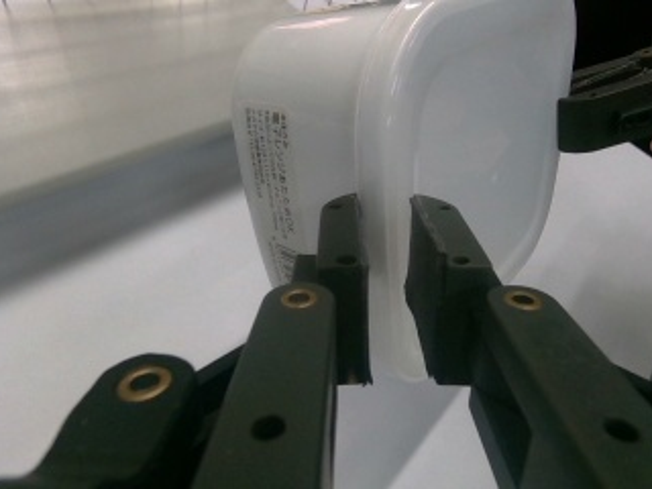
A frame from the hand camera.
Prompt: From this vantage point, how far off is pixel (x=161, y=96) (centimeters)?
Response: Approx. 28.9 centimeters

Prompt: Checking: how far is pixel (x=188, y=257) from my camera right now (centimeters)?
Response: Approx. 24.1 centimeters

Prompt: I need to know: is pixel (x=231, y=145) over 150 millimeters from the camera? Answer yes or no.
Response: Yes

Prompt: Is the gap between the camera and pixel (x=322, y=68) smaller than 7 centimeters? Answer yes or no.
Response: No

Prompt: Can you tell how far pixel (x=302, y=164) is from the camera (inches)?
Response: Approx. 5.6 inches

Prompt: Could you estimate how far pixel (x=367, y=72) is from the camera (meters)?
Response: Approx. 0.110 meters

